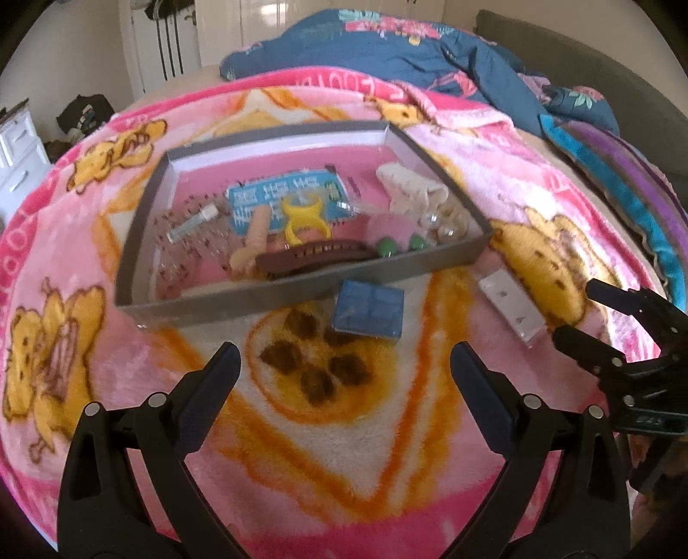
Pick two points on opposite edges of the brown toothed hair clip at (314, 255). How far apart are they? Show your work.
Actual size ≈ 8.0 cm
Edges: (257, 267), (370, 244)
Apparent size = √((370 − 257)² + (267 − 244)²) = 115 px
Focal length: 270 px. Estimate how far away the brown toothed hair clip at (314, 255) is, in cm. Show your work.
Distance = focal length × actual size ÷ apparent size = 270 × 8.0 ÷ 115 = 18.8 cm
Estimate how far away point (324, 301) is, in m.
0.189
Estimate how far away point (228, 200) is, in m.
0.243
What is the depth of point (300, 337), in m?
0.170
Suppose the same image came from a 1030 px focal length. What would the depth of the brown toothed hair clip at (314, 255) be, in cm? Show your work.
Distance = focal length × actual size ÷ apparent size = 1030 × 8.0 ÷ 115 = 71.7 cm
